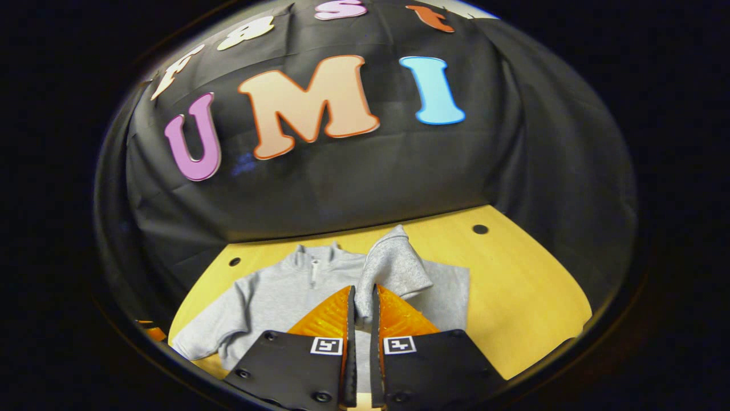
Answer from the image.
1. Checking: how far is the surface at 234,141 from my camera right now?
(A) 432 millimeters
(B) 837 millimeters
(A)
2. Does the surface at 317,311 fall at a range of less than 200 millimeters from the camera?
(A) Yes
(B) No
(A)
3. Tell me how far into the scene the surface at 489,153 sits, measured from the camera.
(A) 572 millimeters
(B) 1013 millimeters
(A)
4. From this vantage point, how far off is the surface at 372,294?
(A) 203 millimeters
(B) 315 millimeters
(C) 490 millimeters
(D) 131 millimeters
(D)
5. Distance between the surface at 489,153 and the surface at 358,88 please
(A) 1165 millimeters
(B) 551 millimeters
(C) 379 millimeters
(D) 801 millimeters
(B)
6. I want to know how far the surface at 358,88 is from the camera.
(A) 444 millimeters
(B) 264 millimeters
(A)
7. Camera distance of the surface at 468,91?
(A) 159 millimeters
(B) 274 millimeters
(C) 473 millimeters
(C)
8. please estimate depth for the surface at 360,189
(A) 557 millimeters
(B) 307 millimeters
(A)
